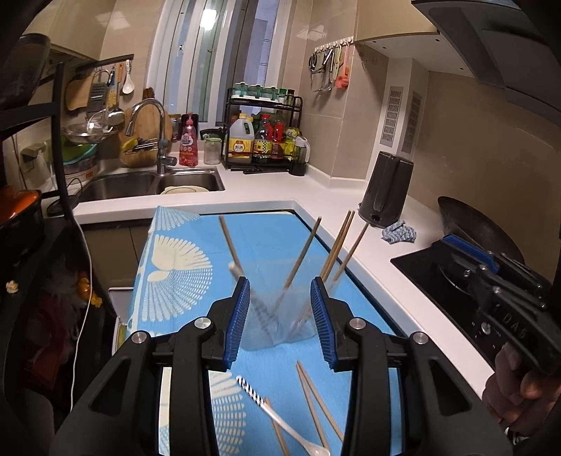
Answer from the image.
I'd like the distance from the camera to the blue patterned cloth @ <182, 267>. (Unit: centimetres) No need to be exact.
46 centimetres
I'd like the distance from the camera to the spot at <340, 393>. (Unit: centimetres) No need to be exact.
26 centimetres
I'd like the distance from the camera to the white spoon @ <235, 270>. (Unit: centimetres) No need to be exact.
24 centimetres
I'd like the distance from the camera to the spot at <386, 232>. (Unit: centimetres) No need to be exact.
63 centimetres
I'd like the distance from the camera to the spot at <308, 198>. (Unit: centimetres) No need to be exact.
82 centimetres
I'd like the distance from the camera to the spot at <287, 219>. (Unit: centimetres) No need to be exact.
74 centimetres
